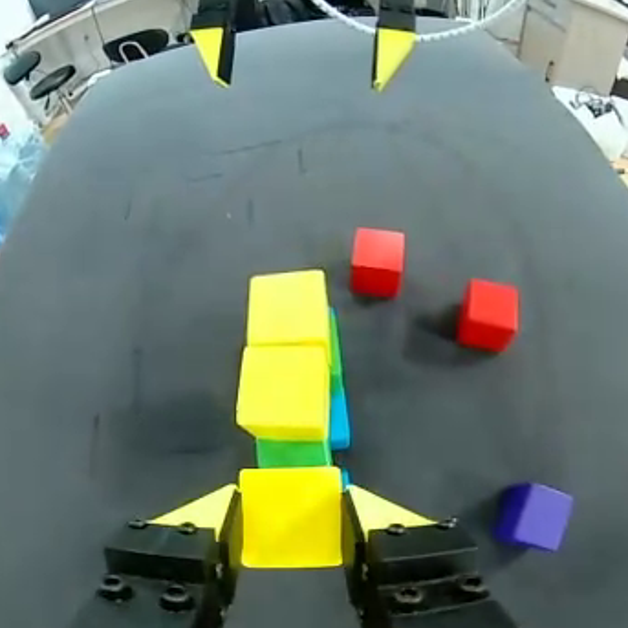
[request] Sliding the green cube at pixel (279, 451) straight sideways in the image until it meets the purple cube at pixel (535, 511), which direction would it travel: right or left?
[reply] right
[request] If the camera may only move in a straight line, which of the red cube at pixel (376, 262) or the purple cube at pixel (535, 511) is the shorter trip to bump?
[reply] the purple cube
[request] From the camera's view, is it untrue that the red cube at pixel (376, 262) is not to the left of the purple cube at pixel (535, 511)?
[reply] yes
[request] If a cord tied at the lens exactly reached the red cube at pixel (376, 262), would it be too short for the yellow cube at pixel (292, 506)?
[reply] no
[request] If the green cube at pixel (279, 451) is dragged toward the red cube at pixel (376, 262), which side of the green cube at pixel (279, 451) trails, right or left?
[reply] left
